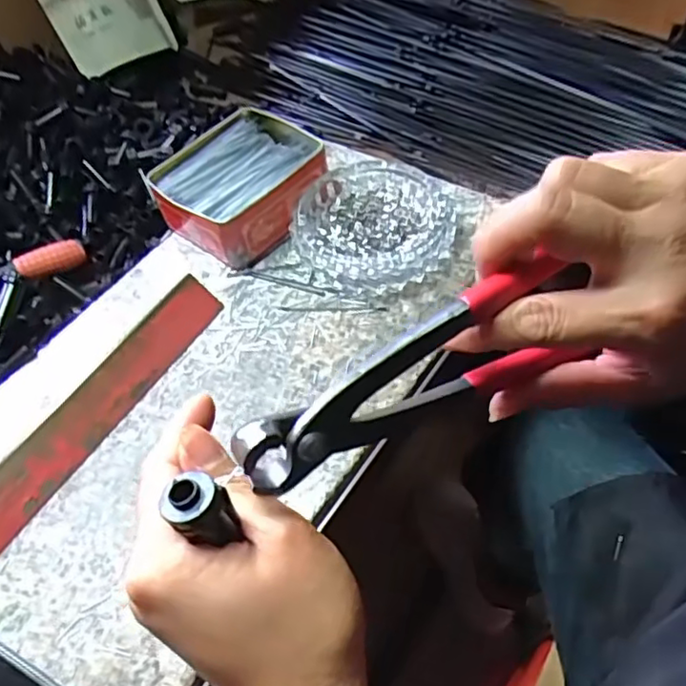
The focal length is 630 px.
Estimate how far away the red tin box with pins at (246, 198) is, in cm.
52.6
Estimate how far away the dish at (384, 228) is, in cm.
49.5
